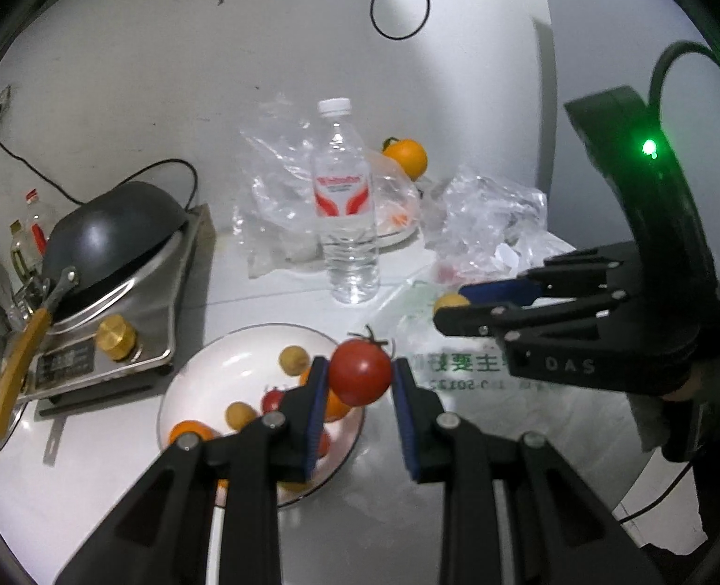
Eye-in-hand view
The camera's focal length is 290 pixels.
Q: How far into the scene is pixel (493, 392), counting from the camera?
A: 8.7 in
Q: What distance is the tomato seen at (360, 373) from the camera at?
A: 4.3 in
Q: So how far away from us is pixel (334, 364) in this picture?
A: 4.5 in
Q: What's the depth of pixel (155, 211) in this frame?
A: 13.3 in
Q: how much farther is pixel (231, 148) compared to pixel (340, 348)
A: 14.8 in
